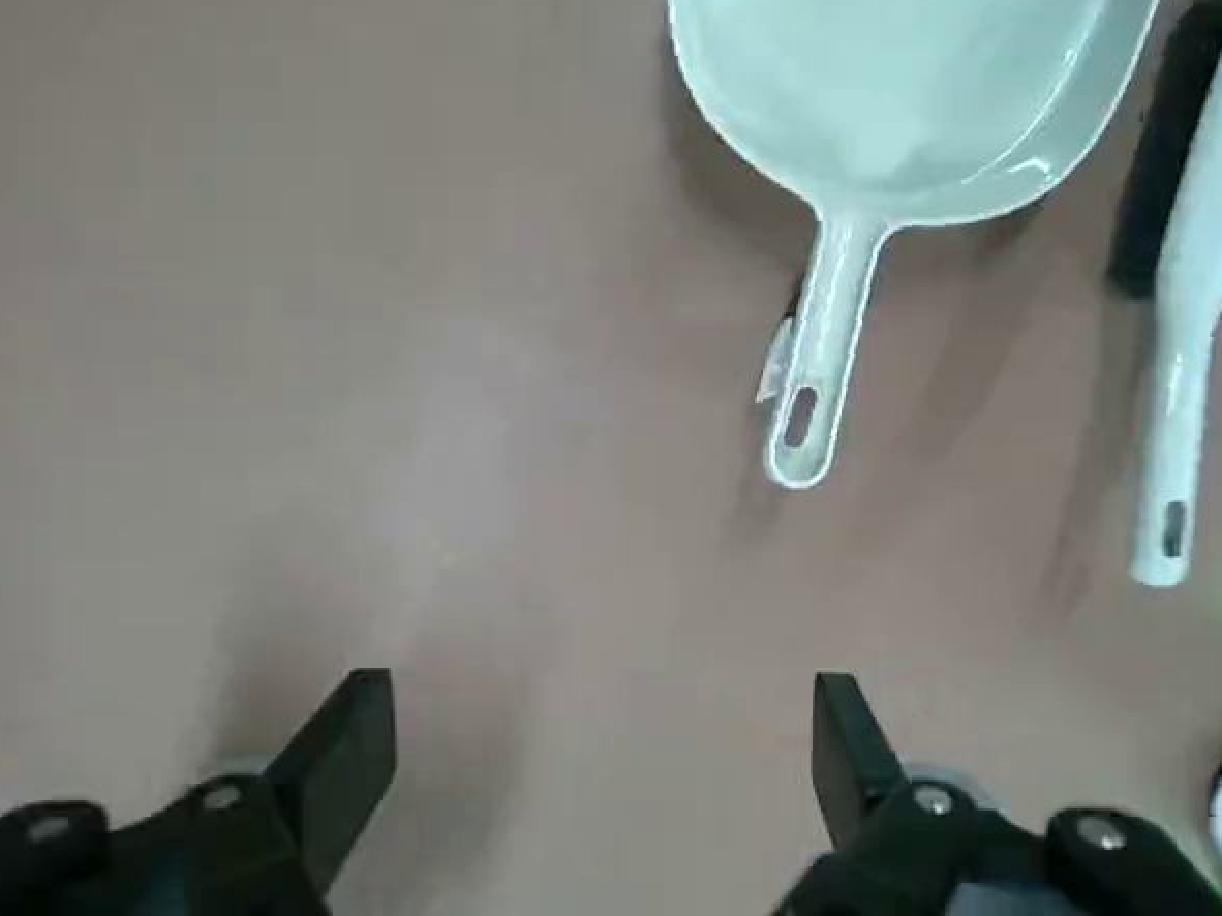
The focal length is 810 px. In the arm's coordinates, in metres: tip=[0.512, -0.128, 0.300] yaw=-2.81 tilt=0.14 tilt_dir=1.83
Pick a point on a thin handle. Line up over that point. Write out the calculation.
Thin handle: pixel (828, 321)
Going straight down, the gripper lands at: (650, 380)
Gap right in the image ≈ 0.084 m
Gap up in the image ≈ 0.042 m
Image right, in the arm's axes = (cos(yaw), sin(yaw)) = (cos(-2.81), sin(-2.81)) = (-0.946, -0.326)
Image up, in the arm's axes = (-sin(yaw), cos(yaw)) = (0.326, -0.946)
Move = gap right * image right + gap up * image up = 0.084 * (-0.946, -0.326) + 0.042 * (0.326, -0.946) = (-0.066, -0.067) m
New position = tip + move = (0.512, -0.128) + (-0.066, -0.067) = (0.446, -0.195) m
Length of the move = sqrt((-0.066)^2 + (-0.067)^2) = 0.094 m
Lined up before moving (within 0.02 m)? 0.094 >= 0.02, so no
